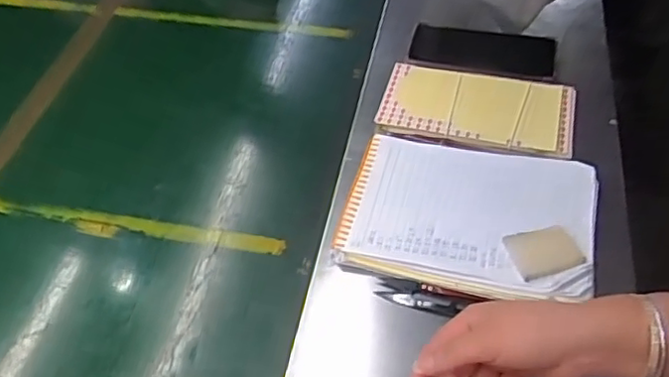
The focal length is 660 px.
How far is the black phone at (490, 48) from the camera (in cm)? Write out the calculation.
Opposite edges: (410, 43), (554, 60)
Physical size parallel to the image plane ≈ 16.6 cm
Size in the image = √((554 − 410)² + (60 − 43)²) = 145 px
Distance = focal length × physical size / size in the image = 660 × 16.6 / 145 = 75.6 cm
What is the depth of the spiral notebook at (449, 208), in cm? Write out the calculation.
Opposite edges: (344, 208), (593, 241)
Physical size parallel to the image plane ≈ 22.6 cm
Size in the image = √((593 − 344)² + (241 − 208)²) = 251 px
Distance = focal length × physical size / size in the image = 660 × 22.6 / 251 = 59.4 cm
